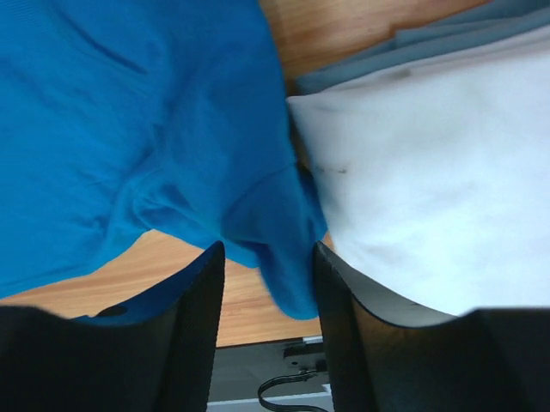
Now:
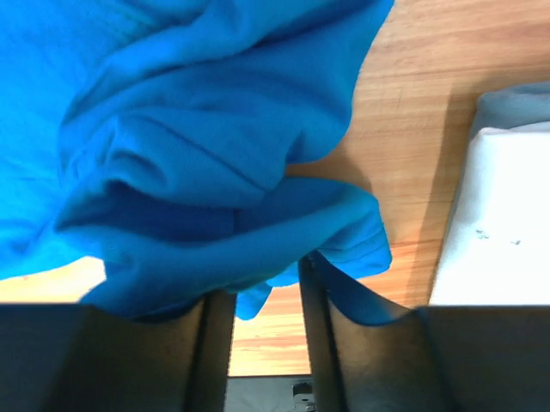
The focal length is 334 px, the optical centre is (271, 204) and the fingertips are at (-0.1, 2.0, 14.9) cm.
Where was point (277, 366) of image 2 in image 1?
[263, 331]
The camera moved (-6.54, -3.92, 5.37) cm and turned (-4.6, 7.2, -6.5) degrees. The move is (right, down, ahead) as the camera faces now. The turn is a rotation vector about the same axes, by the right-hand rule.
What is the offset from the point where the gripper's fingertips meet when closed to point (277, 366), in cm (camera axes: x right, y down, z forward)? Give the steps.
Same point in image 1: (263, 331)
Lens distortion: small
Without the rotation = (263, 331) rotated by (4.6, -7.2, 6.5) degrees = (209, 299)
Parallax in x = 209 - 277 = -68 px
Pixels from centre = 209 - 271 = -62 px
Depth = (focal length * move right - pixels from centre * move ahead) / parallax = (334 * (-6.54) - (-62) * 5.37) / (-68) = (-2184.36 - (-332.94)) / (-68) = -1851.42 / (-68) = 27.2 cm
Right of the camera: about 0.5 cm
Down from the camera: about 13.4 cm
From the fingertips = (right, down, depth) - fingertips = (0.5, 13.4, 27.2) - (-0.1, 2.0, 14.9) = (0.6, 11.4, 12.3) cm
Between the fingers? no
